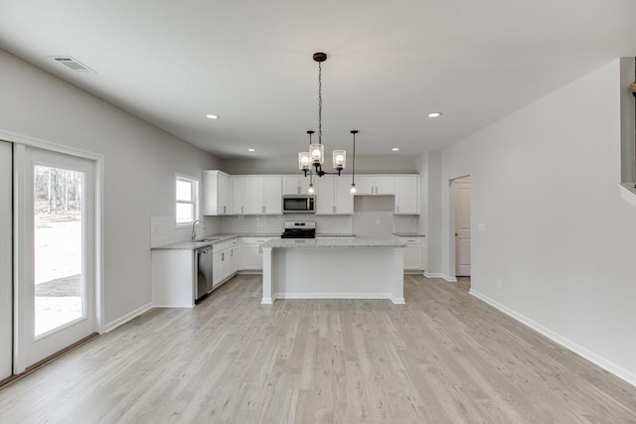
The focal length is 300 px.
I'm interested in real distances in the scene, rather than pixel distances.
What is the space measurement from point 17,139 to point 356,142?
448 centimetres

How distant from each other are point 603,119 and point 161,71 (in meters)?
4.01

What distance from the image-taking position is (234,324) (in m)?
3.70

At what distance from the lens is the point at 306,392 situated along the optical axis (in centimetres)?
228

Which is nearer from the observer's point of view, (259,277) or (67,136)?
(67,136)

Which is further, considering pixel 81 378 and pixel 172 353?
pixel 172 353

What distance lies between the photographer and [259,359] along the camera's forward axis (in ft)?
9.17

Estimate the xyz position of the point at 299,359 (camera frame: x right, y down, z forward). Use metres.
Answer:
(-0.17, 1.39, 2.79)

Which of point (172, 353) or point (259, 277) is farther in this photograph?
point (259, 277)

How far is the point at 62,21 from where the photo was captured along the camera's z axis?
6.53ft

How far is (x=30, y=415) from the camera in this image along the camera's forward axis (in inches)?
79.6

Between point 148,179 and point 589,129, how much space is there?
5.18m

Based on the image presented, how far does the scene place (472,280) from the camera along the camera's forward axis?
4996 millimetres

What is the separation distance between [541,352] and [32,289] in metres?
4.77

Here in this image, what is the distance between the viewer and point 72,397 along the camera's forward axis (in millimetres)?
2225

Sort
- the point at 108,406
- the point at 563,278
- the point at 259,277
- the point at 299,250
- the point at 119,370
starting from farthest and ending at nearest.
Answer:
1. the point at 259,277
2. the point at 299,250
3. the point at 563,278
4. the point at 119,370
5. the point at 108,406

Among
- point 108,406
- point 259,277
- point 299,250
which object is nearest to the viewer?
point 108,406

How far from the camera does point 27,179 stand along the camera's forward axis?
2586 mm

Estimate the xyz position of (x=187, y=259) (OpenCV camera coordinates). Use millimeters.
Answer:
(-1909, 697, 4352)

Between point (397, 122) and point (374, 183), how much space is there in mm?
2480

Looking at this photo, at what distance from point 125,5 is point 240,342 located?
3.02 meters

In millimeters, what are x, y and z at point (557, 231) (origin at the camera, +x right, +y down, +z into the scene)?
(2549, 211, 3164)

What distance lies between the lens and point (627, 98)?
8.36 feet
